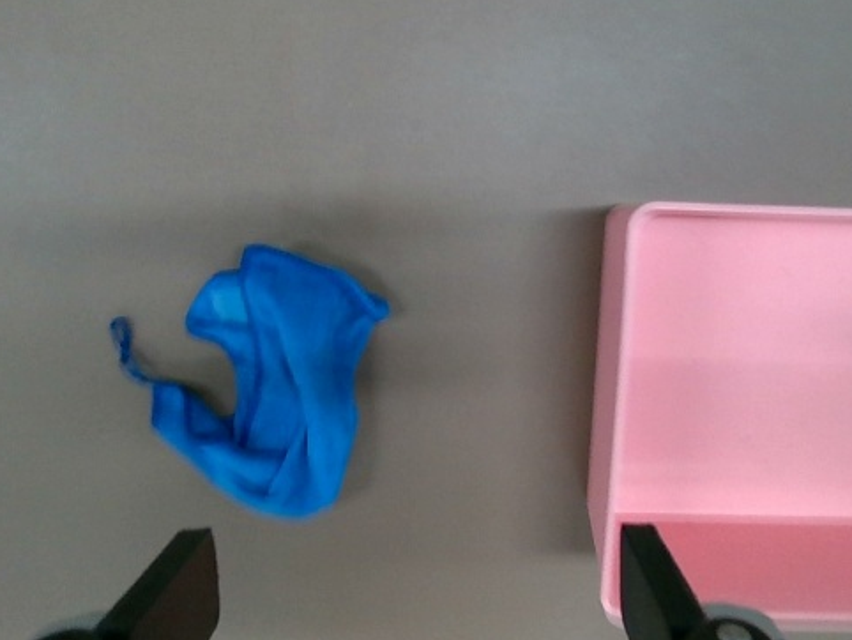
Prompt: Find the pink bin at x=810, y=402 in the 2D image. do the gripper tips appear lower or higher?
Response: lower

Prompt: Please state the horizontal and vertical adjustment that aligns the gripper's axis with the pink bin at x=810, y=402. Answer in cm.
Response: 25.2 to the right / 5.3 down

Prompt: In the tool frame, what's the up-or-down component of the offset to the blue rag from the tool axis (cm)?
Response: 0.8 up

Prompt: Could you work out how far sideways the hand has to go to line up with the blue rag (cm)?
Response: 9.6 to the left

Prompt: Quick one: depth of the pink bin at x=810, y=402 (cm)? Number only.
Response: 46.8

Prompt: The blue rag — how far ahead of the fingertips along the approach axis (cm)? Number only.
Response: 27.7

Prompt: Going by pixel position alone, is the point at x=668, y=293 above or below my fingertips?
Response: above

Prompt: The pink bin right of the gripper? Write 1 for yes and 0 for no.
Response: 1

